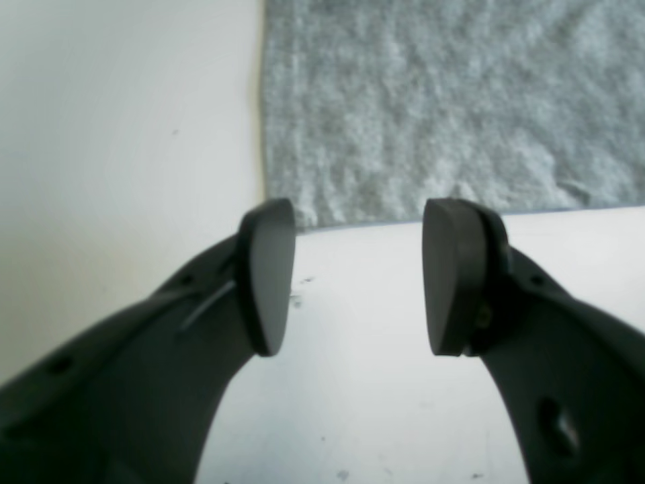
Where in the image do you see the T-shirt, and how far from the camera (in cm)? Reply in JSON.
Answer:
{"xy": [501, 101], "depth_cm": 19.0}

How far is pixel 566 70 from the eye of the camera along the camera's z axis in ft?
0.607

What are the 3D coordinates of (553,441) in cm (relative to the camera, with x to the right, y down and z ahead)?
(4.6, 4.0, 6.6)

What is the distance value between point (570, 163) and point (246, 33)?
0.209 meters

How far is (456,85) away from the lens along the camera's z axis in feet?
0.653

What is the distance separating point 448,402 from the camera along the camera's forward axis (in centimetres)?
16.2

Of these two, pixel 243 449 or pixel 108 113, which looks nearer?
pixel 243 449

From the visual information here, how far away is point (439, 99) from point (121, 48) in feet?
0.706

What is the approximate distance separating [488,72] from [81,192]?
25.1cm

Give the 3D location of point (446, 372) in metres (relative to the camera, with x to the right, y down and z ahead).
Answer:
(0.059, 0.061, 0.165)

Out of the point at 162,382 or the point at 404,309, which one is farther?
the point at 404,309

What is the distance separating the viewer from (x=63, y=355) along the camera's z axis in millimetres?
64

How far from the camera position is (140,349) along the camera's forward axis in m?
0.067

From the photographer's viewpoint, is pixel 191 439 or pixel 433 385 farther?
pixel 433 385

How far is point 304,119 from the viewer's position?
0.215 meters

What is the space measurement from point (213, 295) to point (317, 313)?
0.362 feet

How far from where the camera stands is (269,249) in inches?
3.89

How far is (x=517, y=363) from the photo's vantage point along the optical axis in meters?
0.077
